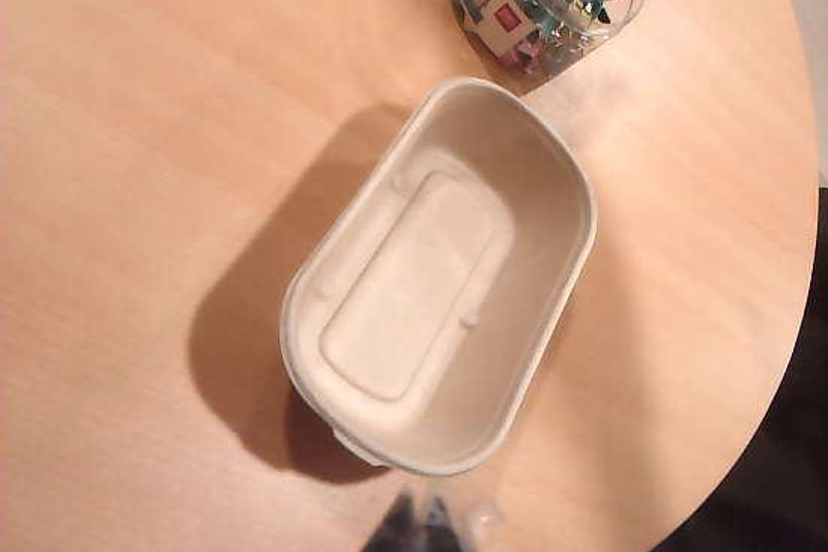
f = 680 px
Do you know how wide the rectangular paper box is in centimeters?
Answer:
11.0 centimetres
For the log: distance between the rectangular paper box @ (441, 272) and the table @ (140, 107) in centimeters?
Answer:
15.5 centimetres
Where along the depth axis is the rectangular paper box, counting from the camera in centimeters?
Answer:
35.0 centimetres
What's the z-distance of the table from the camera in centimeters?
Answer:
29.1 centimetres
